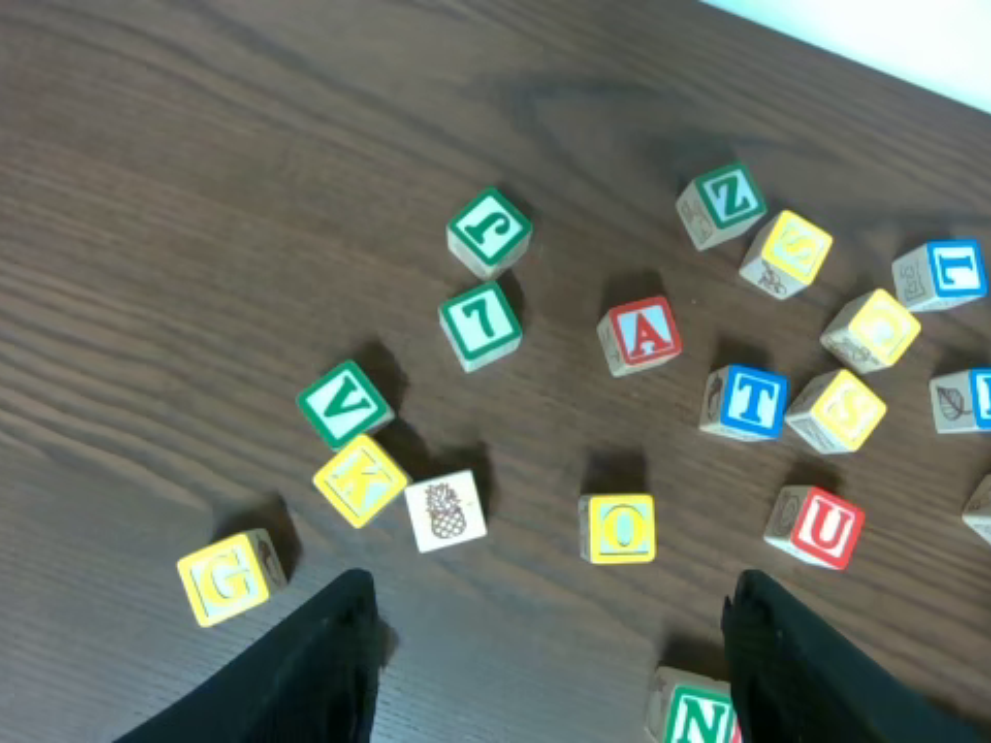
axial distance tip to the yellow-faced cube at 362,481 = 17.0 centimetres
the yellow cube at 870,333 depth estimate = 33.3 centimetres
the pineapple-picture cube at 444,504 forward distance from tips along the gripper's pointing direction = 16.8 centimetres
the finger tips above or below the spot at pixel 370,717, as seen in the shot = above
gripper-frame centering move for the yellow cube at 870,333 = 16.1 centimetres to the right and 5.7 centimetres down
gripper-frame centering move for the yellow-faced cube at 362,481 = 8.0 centimetres to the left and 9.9 centimetres down
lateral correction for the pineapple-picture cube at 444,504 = left
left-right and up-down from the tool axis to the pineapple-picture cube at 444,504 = 4.5 centimetres to the left and 10.9 centimetres down
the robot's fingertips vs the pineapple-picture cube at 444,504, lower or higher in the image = lower
